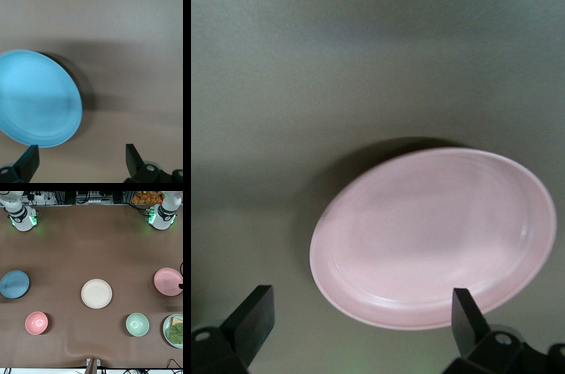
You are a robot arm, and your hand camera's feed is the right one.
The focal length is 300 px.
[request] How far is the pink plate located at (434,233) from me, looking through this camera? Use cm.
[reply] ~26.0 cm
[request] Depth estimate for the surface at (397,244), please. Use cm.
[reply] ~26.2 cm
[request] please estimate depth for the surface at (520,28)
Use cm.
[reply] ~18.1 cm
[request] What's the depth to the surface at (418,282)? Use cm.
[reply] ~29.0 cm
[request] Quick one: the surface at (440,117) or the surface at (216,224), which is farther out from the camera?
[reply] the surface at (216,224)
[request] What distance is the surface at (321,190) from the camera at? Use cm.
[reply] ~23.1 cm
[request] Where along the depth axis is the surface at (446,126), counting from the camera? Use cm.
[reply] ~21.1 cm
